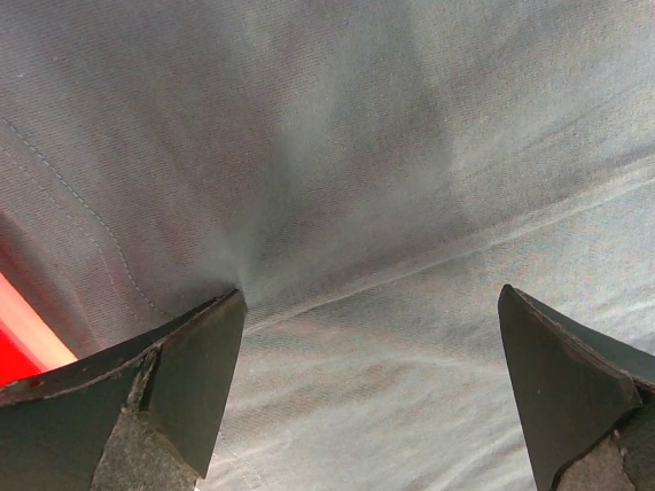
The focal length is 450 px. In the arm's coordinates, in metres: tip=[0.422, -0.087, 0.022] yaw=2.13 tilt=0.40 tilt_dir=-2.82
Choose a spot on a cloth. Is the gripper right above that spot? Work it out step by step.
Cloth: pixel (360, 147)
Where the gripper would land: (364, 277)
Gap right in the image: about 0.000 m
Gap up in the image: about 0.049 m
Image right, in the arm's axes = (cos(yaw), sin(yaw)) = (cos(2.13), sin(2.13)) = (-0.531, 0.848)
Image up, in the arm's axes = (-sin(yaw), cos(yaw)) = (-0.848, -0.531)
Move = gap right * image right + gap up * image up = 0.000 * (-0.531, 0.848) + 0.049 * (-0.848, -0.531) = (-0.042, -0.026) m
Goal = tip + move = (0.422, -0.087) + (-0.042, -0.026) = (0.380, -0.113) m
Distance to move = sqrt((-0.042)^2 + (-0.026)^2) = 0.049 m
Lined up (within 0.02 m)? 0.049 >= 0.02, so no
